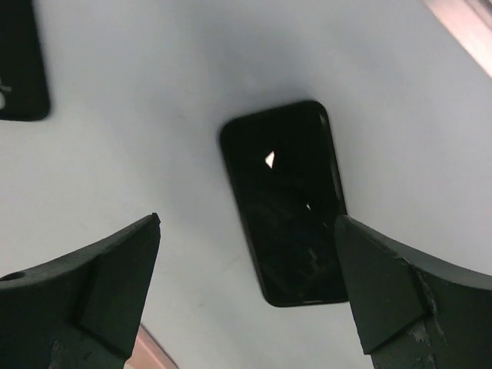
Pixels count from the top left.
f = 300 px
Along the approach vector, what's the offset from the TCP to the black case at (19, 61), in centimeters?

13.7 cm

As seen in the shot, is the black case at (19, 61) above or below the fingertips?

Above

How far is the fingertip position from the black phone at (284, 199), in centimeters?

7.0 cm

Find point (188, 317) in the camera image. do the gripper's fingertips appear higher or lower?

Higher

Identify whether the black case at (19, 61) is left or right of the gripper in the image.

Left

